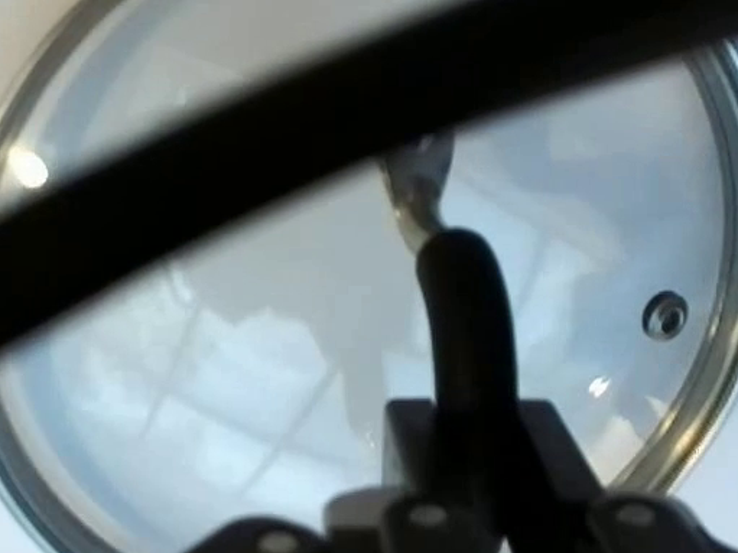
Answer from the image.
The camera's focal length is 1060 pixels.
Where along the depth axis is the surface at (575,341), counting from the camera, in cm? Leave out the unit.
25.7
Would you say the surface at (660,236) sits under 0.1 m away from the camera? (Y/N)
N
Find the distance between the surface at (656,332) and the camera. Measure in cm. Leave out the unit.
26.1
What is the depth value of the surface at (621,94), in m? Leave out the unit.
0.235
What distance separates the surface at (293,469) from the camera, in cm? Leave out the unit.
25.1
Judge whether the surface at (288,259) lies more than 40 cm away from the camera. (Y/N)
N
